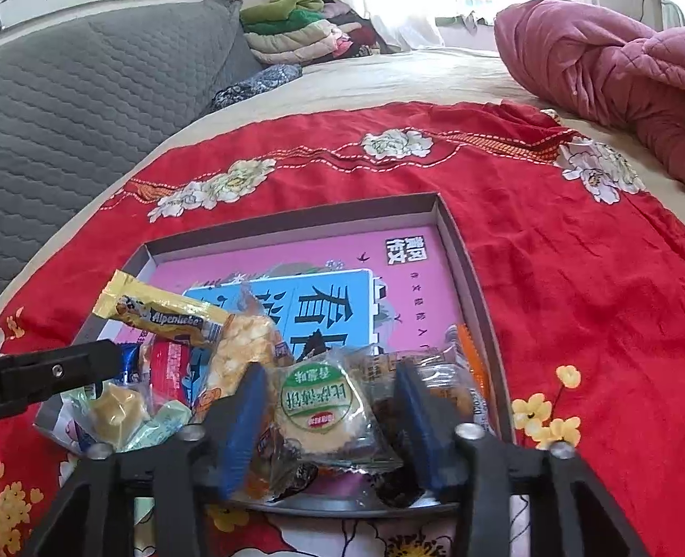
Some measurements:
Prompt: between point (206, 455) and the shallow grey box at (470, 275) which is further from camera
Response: the shallow grey box at (470, 275)

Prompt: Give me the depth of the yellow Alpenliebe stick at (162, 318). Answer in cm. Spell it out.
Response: eighteen centimetres

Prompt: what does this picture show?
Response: A gripper positioned at a shallow box of packaged snacks on a bed covered with a red floral cloth.

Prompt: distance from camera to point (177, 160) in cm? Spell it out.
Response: fifty-seven centimetres

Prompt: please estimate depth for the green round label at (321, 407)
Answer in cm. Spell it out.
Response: eleven centimetres

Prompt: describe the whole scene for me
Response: A shallow grey box of wrapped snacks and candy sits on a red floral cloth spread over a bed, with pink and blue printed covers lying under the snacks. Dark gripper fingers reach in from the bottom around a clear packet with a round green label. Behind it are a grey quilted headboard or cushion, a stack of folded fabric and a bunched pink quilt.

